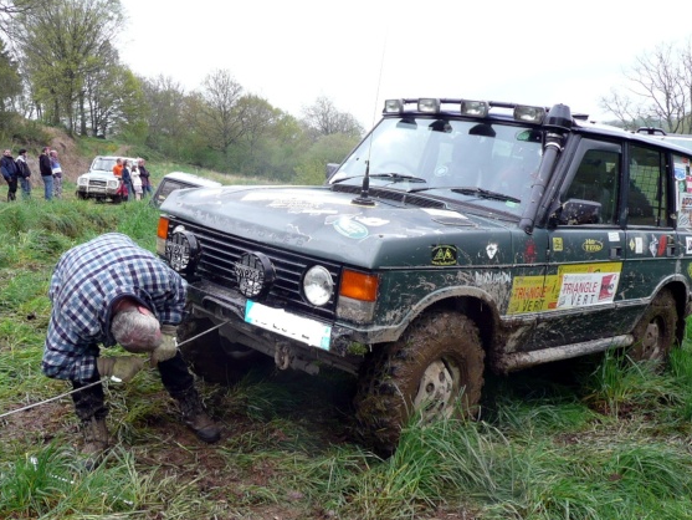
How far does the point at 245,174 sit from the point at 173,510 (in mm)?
40642

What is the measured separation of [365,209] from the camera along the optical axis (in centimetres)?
390

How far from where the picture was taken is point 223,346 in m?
4.61

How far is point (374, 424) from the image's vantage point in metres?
3.58

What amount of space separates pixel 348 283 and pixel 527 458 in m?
1.38

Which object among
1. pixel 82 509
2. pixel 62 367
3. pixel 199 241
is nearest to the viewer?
pixel 82 509

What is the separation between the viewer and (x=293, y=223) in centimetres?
364

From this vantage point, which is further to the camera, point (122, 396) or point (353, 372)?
point (122, 396)

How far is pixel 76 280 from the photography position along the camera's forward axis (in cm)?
330

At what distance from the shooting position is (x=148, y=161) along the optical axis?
148 ft

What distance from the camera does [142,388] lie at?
4.42 metres

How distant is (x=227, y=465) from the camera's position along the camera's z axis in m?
3.55

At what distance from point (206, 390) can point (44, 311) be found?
2223mm

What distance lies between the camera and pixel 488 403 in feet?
15.4

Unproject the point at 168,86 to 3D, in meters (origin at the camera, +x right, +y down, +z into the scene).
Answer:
(-13.40, -13.08, 50.83)

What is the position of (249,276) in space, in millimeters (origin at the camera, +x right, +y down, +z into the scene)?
(-524, 91, 3643)

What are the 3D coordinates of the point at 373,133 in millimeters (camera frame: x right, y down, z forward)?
(210, -970, 5182)

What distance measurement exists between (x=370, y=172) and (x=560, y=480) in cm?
246

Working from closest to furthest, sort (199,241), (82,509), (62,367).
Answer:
1. (82,509)
2. (62,367)
3. (199,241)

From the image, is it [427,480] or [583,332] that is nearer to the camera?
[427,480]

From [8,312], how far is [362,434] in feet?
12.4

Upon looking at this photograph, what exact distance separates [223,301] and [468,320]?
1.41 meters

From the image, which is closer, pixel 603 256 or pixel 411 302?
pixel 411 302
